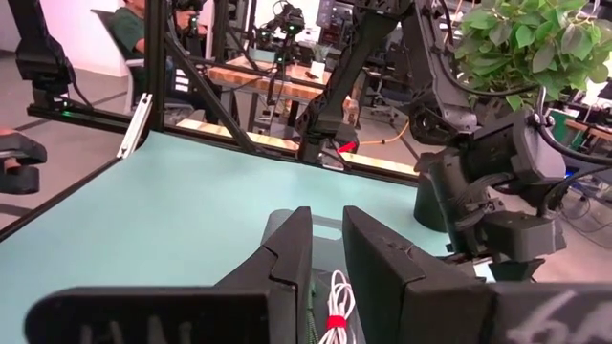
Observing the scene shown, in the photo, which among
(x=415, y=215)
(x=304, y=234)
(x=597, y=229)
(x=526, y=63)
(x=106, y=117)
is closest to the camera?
(x=304, y=234)

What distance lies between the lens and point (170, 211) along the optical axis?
1.583 feet

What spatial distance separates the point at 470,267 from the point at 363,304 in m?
0.305

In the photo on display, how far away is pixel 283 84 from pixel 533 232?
153.4cm

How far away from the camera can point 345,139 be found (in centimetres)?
76.4

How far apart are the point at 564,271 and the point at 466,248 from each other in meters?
2.527

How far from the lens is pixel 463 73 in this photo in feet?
1.612

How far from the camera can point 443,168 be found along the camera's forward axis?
1.203 ft

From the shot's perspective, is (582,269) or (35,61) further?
(582,269)

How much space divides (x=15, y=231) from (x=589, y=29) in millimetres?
770

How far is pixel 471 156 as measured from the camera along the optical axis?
1.154 feet

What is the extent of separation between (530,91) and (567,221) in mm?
3314

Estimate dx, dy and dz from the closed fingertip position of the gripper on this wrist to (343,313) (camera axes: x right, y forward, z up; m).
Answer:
(0.034, 0.241, -0.144)

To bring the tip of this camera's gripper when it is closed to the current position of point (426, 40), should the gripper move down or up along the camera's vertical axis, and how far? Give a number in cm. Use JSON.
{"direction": "up", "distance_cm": 18.3}

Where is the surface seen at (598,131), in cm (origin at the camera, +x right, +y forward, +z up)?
(276.4, 290.1, 35.9)

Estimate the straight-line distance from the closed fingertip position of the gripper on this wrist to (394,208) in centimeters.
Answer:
56.1

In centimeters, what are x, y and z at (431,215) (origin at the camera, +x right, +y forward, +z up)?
(24.4, 59.5, -8.8)

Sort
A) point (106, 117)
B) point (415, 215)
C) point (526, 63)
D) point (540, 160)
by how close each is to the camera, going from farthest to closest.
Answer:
point (106, 117) → point (415, 215) → point (526, 63) → point (540, 160)

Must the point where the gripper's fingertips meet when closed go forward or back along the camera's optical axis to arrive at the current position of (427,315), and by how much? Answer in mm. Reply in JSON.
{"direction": "back", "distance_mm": 58}

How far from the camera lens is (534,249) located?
0.299m

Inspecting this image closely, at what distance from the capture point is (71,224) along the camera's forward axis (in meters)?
0.413

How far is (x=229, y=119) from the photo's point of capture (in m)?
0.704

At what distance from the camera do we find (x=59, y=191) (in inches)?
18.52

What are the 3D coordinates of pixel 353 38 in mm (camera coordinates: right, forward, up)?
(87, 550, 232)

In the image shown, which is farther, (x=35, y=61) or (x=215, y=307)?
(x=35, y=61)

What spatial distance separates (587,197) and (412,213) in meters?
3.729

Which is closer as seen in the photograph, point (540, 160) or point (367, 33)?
point (540, 160)
